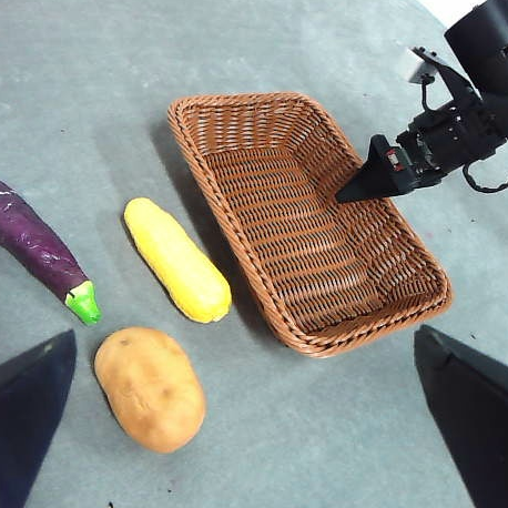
width across the corn at pixel (176, 258):
4.5 cm.
the corn at pixel (176, 258) z-depth:
42.2 cm.
deeper object, the eggplant at pixel (20, 240) vs the potato at pixel (150, 388):
The eggplant.
